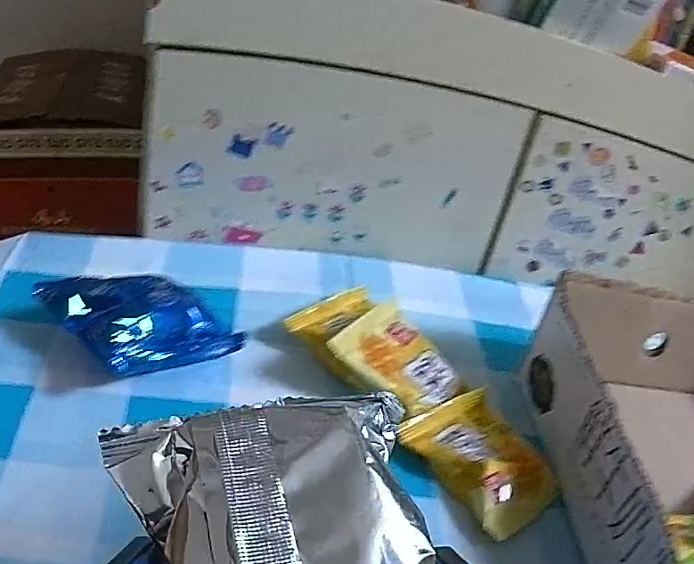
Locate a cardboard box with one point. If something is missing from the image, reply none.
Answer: [600, 468]
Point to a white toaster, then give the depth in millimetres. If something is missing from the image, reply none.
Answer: none
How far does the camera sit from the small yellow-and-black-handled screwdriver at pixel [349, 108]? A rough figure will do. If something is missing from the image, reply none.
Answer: none
